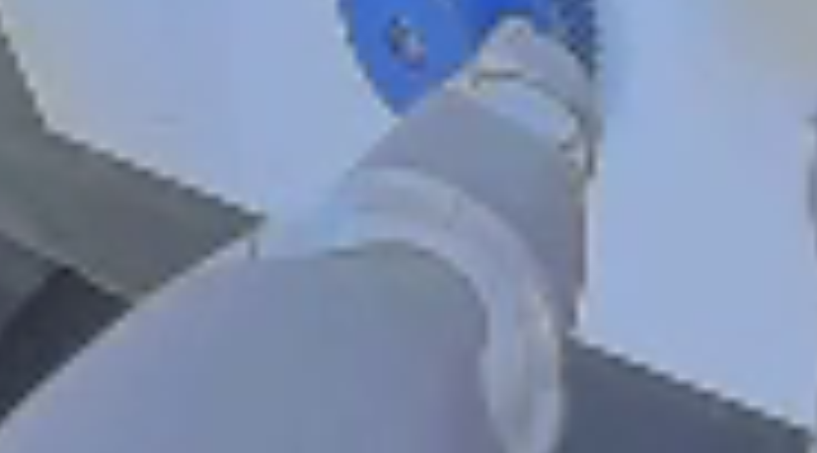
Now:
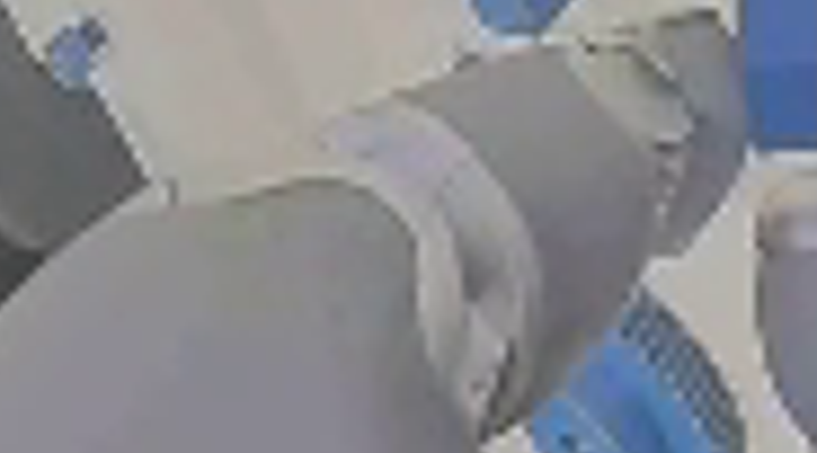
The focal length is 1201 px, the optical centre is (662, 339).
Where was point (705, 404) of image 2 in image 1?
out of view
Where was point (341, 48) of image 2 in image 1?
out of view
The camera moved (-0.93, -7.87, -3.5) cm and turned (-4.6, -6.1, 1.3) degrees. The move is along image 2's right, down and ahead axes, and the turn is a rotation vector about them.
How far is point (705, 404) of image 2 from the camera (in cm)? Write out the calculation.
In image 1: out of view, so can't triangulate
Estimated depth ≈ 22.8 cm
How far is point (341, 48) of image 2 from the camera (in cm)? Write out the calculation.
In image 1: out of view, so can't triangulate
Estimated depth ≈ 24.6 cm
